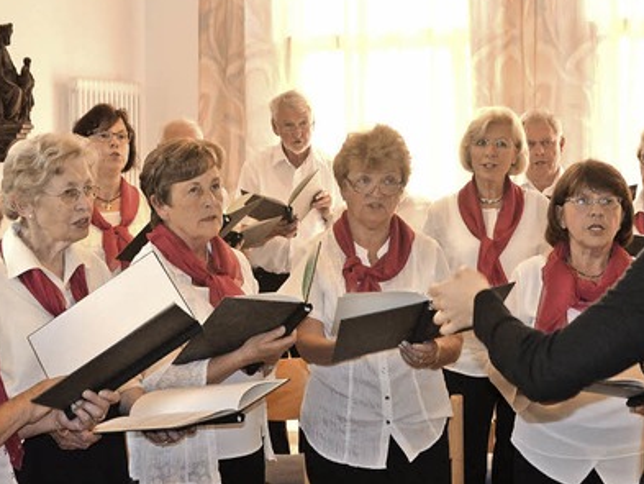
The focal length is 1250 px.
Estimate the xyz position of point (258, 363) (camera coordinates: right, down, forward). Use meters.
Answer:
(-0.17, 0.32, 3.31)

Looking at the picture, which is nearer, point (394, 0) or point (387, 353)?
point (387, 353)

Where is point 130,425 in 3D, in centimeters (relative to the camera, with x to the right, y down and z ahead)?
(-40, 38, 258)

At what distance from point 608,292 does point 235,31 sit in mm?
6580

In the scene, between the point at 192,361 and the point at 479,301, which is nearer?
the point at 479,301

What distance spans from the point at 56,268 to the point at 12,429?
83cm

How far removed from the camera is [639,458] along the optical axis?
3.33 metres

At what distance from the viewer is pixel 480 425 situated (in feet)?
14.3

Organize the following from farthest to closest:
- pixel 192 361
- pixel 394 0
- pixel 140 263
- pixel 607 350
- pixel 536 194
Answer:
pixel 394 0, pixel 536 194, pixel 192 361, pixel 140 263, pixel 607 350

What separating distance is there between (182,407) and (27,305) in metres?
0.54

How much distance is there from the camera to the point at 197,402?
2721 mm

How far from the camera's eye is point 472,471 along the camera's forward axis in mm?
4405

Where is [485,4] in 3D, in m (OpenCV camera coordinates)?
(1.01, -1.46, 7.62)

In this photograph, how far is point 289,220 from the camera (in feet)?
15.1

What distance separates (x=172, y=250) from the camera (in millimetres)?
3463

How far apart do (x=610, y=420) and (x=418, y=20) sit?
16.3ft

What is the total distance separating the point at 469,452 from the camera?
14.4ft

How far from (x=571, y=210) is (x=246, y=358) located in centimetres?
108

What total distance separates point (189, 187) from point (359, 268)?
574 millimetres

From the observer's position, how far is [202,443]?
3259 millimetres

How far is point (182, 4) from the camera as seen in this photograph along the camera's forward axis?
850 cm

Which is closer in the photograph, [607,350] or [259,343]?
[607,350]

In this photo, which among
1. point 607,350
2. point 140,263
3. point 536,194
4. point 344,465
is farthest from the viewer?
point 536,194
